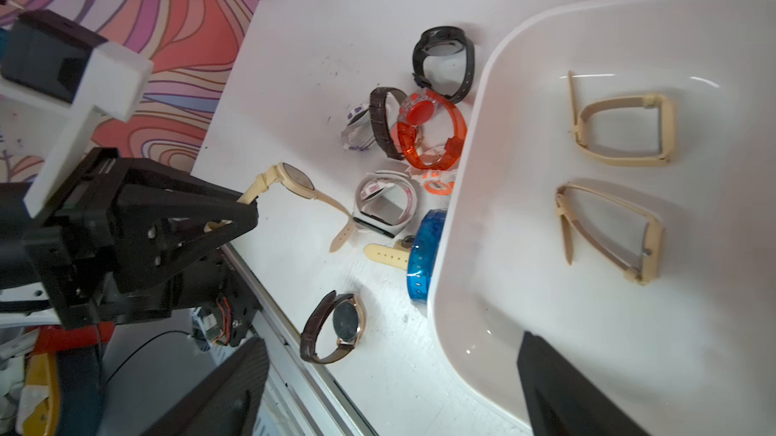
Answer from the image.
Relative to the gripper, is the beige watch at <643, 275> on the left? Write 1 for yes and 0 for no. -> 0
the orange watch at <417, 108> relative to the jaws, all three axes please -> Right by 0.017 m; up by 0.028 m; forward by 0.220 m.
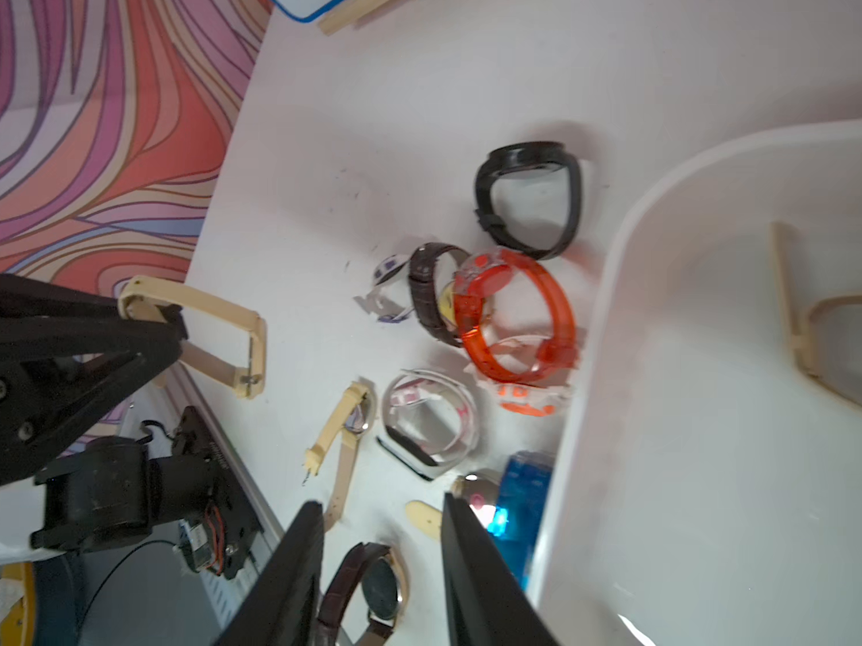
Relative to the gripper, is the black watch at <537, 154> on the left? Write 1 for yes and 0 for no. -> 0
